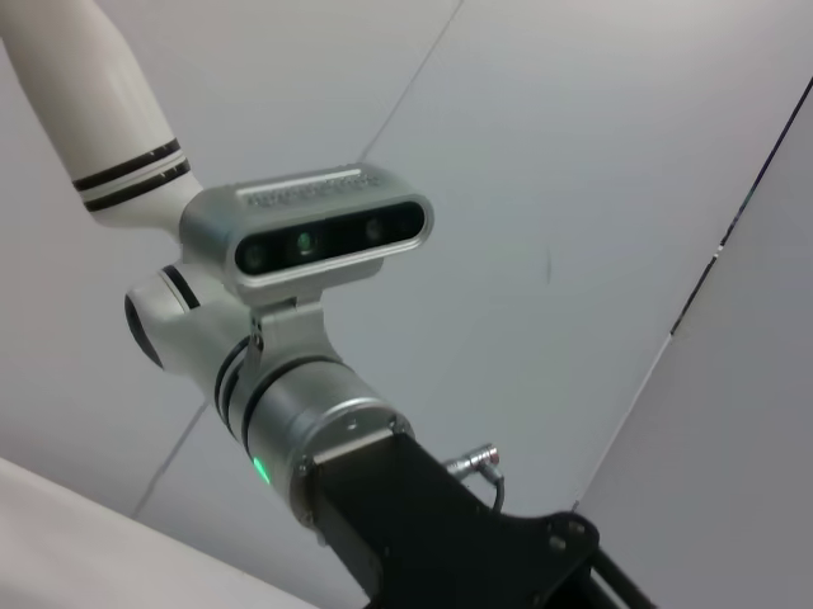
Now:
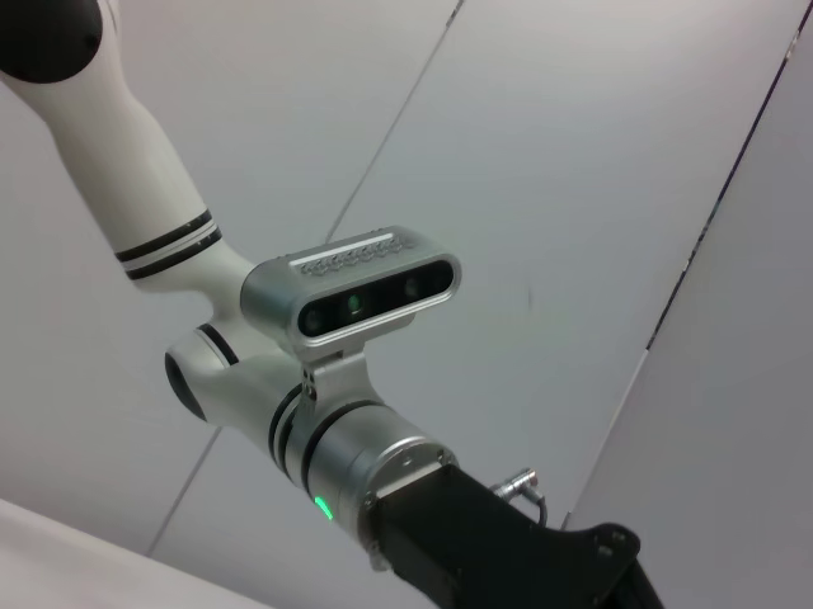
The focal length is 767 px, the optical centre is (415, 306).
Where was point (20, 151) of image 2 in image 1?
[19, 90]
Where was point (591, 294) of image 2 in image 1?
[613, 275]
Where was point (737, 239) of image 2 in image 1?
[774, 224]
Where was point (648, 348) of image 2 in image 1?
[672, 332]
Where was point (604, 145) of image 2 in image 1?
[637, 116]
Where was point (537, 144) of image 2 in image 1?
[565, 111]
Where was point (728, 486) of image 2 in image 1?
[745, 485]
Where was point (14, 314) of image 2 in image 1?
[5, 259]
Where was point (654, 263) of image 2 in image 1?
[684, 246]
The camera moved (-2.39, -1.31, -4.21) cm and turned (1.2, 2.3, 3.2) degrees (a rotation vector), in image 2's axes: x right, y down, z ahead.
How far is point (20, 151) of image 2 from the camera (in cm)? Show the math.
In image 1: (19, 90)
Lens distortion: small
Without the rotation = (19, 90) rotated by (-1.2, -2.3, -3.2) degrees = (-30, 126)
Parallax in x = -30 - 20 = -50 px
Pixels from centre = -30 - 415 = -445 px
Depth = (focal length * move right - pixels from centre * move ahead) / parallax = (767 * (-2.39) - (-445) * (-4.21)) / (-50) = (-1833.13 - 1873.45) / (-50) = -3706.58 / (-50) = 74.1 cm
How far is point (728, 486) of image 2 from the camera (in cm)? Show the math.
In image 1: (745, 485)
Lens distortion: small
Without the rotation = (745, 485) rotated by (-1.2, -2.3, -3.2) degrees = (720, 481)
Parallax in x = 720 - 728 = -8 px, too small to triangulate
Depth by eye ~ 72.5 cm
